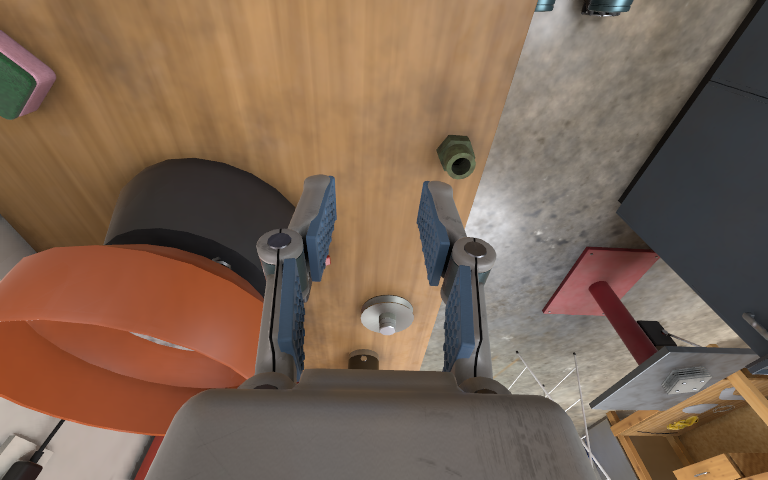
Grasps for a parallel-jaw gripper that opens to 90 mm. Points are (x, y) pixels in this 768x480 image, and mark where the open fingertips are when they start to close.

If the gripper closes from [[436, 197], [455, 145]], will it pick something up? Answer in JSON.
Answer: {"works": false, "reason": "finger_hits_object"}

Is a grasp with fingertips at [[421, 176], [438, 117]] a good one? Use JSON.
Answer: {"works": false, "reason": "slips"}

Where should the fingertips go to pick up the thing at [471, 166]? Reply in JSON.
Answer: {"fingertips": [[431, 163], [479, 139]]}

